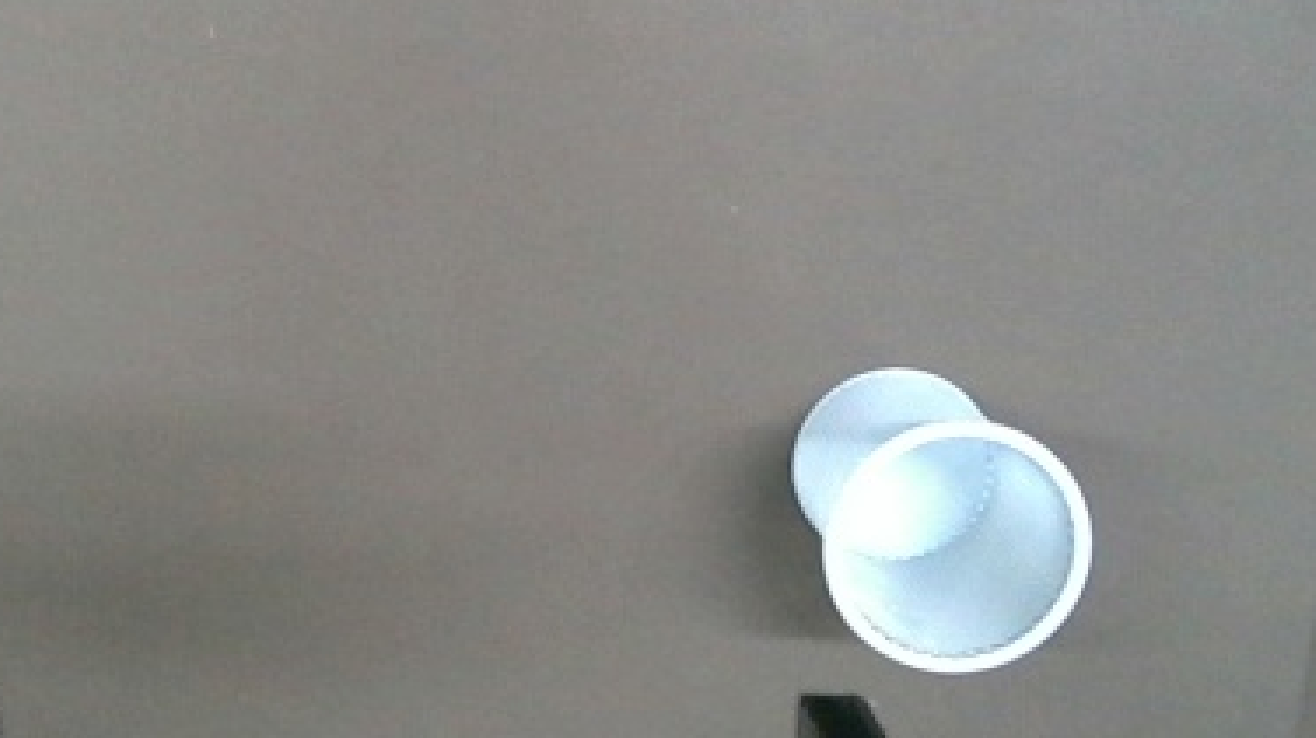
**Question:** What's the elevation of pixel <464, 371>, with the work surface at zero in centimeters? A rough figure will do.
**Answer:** 0 centimeters

